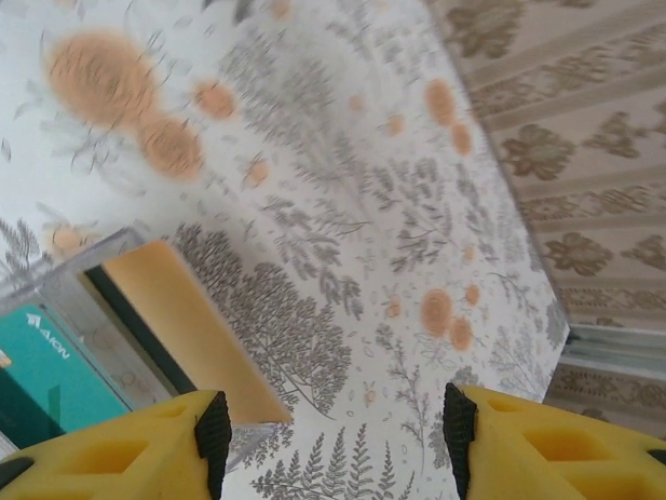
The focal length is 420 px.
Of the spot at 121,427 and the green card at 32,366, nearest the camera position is the spot at 121,427.
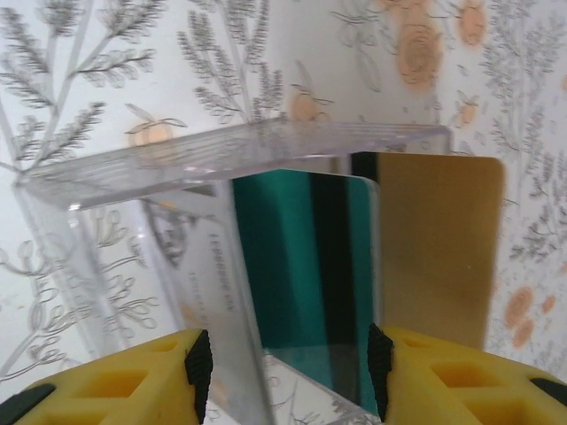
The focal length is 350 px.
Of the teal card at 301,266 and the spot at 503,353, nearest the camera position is the teal card at 301,266.
